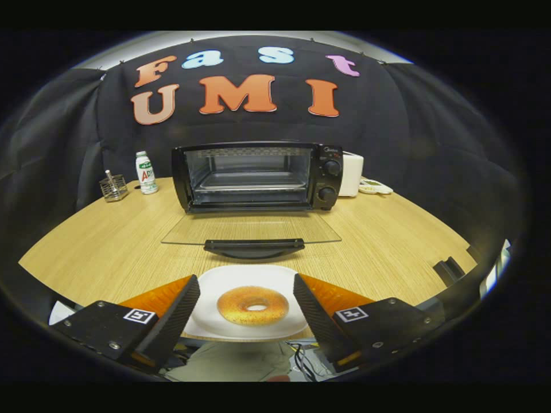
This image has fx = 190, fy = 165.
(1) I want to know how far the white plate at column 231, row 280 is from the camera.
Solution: 9.3in
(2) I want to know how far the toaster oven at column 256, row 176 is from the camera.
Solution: 20.2in
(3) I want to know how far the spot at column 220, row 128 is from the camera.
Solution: 32.1in
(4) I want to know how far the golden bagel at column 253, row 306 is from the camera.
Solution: 7.9in
